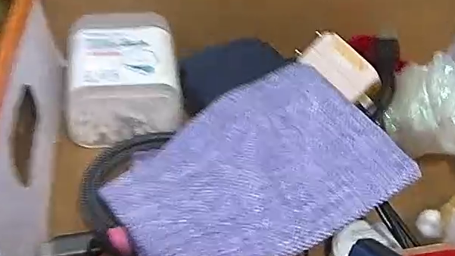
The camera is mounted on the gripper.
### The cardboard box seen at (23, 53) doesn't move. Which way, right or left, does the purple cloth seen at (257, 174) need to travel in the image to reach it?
left

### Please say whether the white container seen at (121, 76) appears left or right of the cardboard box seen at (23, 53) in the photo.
right

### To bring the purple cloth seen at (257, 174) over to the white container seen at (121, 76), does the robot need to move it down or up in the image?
up

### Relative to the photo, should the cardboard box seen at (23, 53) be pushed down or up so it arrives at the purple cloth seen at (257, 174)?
down

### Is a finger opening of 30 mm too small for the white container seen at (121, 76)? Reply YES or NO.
YES

